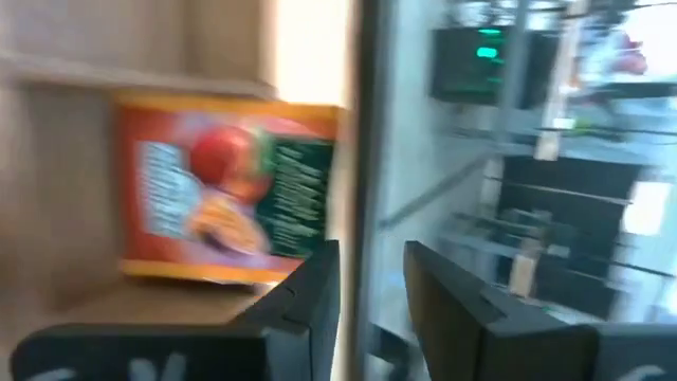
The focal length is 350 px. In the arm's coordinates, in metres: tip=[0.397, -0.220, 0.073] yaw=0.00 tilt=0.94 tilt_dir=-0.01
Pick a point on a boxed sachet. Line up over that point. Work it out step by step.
Boxed sachet: at (227, 191)
Spot straight below the gripper: (297, 223)
Offset right in the picture ≈ -0.013 m
Offset up in the picture ≈ 0.012 m
Picture right, in the arm's axes = (cos(yaw), sin(yaw)) = (cos(0.00), sin(0.00)) = (1.000, 0.000)
Picture up, in the arm's axes = (-sin(yaw), cos(yaw)) = (0.000, 1.000)
Move = offset right × picture right + offset up × picture up = -0.013 × (1.000, 0.000) + 0.012 × (0.000, 1.000) = (-0.013, 0.012) m
Goal = tip + move = (0.397, -0.220) + (-0.013, 0.012) = (0.384, -0.208) m
Length of the move = √((-0.013)² + 0.012²) = 0.018 m
Lined up already (within 0.02 m)? 0.018 < 0.02, so yes
